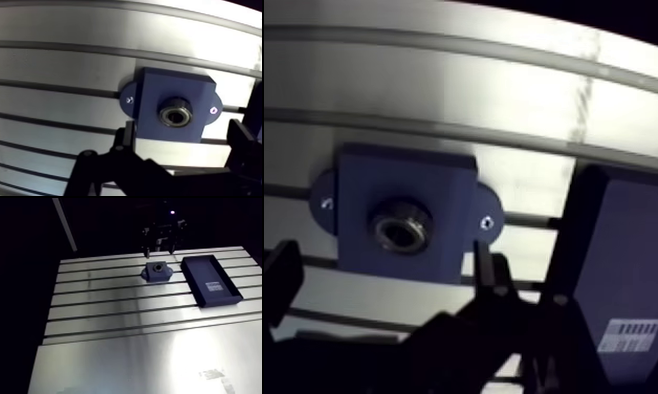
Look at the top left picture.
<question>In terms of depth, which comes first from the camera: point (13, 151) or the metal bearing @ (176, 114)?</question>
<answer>It looks like the metal bearing @ (176, 114) is nearer.</answer>
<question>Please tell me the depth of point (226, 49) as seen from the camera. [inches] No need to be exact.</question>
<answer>It's roughly 8 in from the lens.</answer>
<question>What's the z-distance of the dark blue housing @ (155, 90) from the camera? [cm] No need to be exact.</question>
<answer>21 cm or so.</answer>
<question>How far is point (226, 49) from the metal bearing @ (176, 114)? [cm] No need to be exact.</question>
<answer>approx 9 cm</answer>
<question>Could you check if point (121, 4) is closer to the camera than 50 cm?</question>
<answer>Yes.</answer>
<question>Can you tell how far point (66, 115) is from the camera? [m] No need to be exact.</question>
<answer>Approximately 0.26 m.</answer>
